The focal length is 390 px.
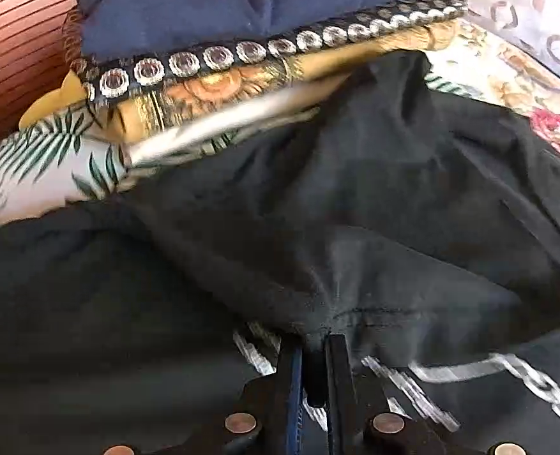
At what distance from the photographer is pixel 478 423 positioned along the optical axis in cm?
12.6

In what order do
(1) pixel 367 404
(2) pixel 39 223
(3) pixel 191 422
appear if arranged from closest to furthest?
(1) pixel 367 404, (3) pixel 191 422, (2) pixel 39 223

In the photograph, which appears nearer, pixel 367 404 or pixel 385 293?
pixel 367 404

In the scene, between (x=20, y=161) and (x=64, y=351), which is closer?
(x=64, y=351)

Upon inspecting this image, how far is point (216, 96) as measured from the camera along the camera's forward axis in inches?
9.07

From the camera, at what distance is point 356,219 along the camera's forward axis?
0.625 feet

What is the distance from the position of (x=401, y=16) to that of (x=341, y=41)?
59 mm

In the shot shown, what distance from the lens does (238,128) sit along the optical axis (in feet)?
0.808

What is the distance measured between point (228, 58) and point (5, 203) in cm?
16.2

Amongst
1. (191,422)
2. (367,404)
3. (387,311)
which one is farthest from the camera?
(387,311)

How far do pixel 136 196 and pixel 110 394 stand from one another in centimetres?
10.4

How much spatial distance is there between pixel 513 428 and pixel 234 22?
0.242 metres

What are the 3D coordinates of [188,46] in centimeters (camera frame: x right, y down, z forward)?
(-5.3, -10.3, 20.6)

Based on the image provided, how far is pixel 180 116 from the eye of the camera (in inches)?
8.98

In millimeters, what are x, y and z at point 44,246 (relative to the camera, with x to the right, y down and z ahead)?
(-118, 8, 174)

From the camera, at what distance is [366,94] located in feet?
0.738

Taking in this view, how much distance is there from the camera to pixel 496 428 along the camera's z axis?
0.123 metres

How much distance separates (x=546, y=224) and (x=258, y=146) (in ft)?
0.562

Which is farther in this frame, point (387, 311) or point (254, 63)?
point (254, 63)

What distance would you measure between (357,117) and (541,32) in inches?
73.56

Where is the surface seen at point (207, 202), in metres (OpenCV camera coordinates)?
(-0.036, -0.013, 0.199)

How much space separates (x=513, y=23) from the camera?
4.917 ft

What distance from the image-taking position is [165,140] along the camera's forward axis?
23.0 centimetres
